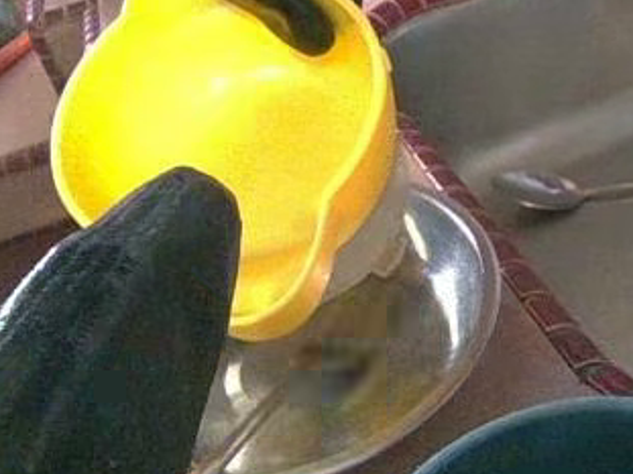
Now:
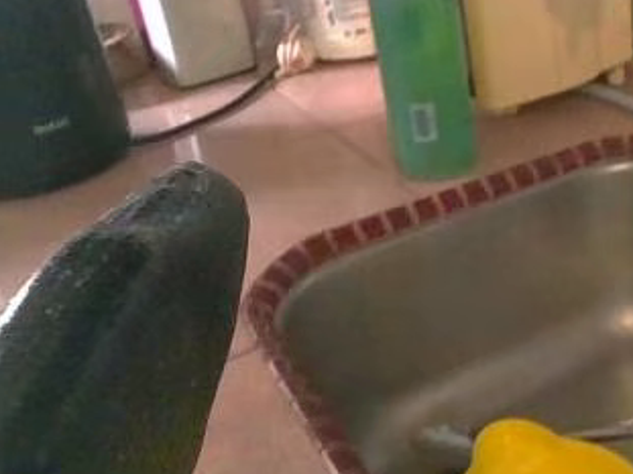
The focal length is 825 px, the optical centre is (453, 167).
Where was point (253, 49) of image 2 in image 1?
out of view
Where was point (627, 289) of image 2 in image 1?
out of view
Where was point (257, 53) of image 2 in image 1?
out of view
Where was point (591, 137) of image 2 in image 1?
out of view
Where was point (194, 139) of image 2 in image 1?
out of view
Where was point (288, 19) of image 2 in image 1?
out of view
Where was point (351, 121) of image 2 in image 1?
out of view
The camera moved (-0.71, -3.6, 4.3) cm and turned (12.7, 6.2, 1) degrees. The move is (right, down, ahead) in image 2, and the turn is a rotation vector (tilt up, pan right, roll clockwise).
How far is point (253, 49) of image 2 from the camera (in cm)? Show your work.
In image 1: out of view, so can't triangulate
Depth by eye ≈ 92.4 cm
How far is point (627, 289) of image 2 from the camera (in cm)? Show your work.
In image 1: out of view, so can't triangulate
Depth by eye ≈ 61.1 cm
